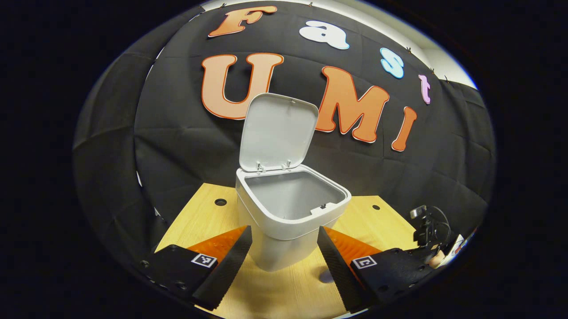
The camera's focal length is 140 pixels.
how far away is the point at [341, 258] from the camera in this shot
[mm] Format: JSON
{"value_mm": 77}
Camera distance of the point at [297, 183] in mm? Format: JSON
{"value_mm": 477}
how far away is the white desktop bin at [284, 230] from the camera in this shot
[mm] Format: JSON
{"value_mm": 204}
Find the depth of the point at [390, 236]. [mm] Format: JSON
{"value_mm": 463}
